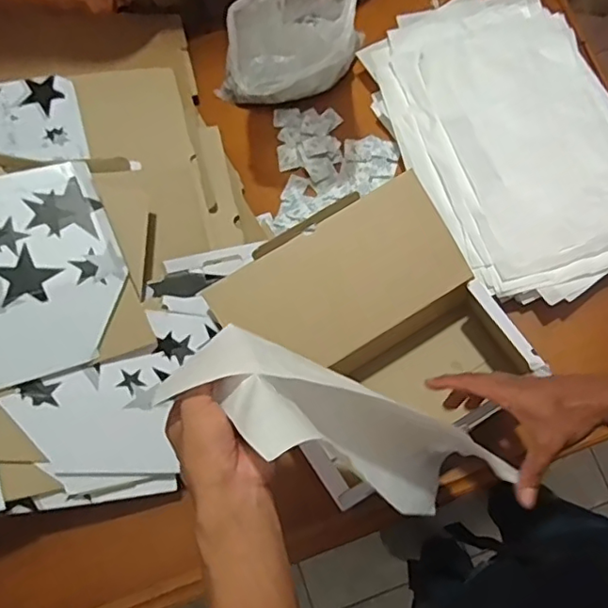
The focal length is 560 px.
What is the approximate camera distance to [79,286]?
0.629m

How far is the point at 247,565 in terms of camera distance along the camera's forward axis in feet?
1.209

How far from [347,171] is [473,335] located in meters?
0.292

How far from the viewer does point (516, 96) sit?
788 millimetres

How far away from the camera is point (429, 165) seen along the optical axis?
0.772 meters

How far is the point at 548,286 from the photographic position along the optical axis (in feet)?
2.211

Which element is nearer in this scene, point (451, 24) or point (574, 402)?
point (574, 402)

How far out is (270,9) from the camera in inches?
29.67

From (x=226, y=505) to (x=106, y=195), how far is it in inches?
19.77

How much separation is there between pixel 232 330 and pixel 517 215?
45.9 centimetres

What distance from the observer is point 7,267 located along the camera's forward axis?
0.612 m

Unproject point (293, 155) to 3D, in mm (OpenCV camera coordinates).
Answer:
(-7, -204, 824)

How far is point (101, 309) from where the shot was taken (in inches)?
25.12

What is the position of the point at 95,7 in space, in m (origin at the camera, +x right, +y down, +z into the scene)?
(-0.278, -0.407, 0.877)

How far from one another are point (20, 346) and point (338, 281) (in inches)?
13.29

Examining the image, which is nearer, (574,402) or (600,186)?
(574,402)

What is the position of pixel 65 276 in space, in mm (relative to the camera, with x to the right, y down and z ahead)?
(-236, -24, 624)

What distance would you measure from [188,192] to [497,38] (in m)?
0.492

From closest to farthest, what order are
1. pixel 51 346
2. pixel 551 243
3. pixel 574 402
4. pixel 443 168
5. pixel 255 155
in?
pixel 574 402
pixel 51 346
pixel 551 243
pixel 443 168
pixel 255 155

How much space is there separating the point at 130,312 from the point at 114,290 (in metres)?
0.029

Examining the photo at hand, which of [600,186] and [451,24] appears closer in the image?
[600,186]

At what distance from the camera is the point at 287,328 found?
66.2 centimetres

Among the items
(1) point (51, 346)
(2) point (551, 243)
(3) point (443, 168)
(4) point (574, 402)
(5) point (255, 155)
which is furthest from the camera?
(5) point (255, 155)
